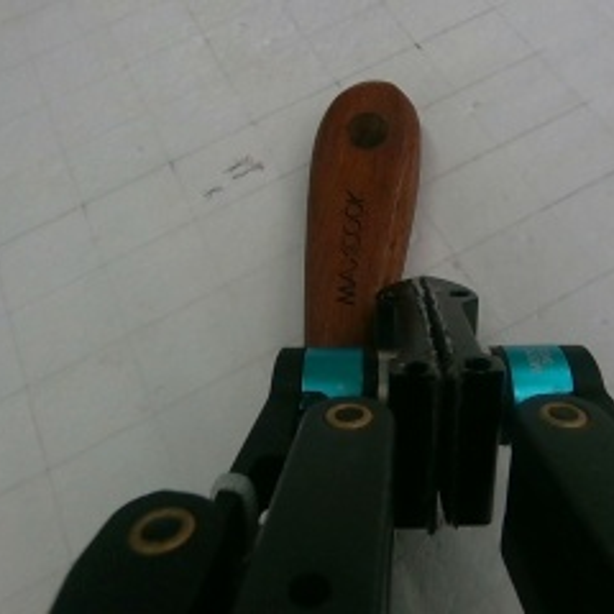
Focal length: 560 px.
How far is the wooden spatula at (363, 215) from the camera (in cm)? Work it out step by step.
Physical size ≈ 1.9 cm
Opposite edges: (309, 211), (411, 219)
Size in pixels = √((411 - 309)² + (219 - 211)²) = 102 px
Depth = focal length × physical size / size in pixels = 560 × 1.9 / 102 = 10.4 cm
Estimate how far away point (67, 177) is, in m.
0.14
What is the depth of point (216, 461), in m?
0.11
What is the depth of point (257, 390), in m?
0.11
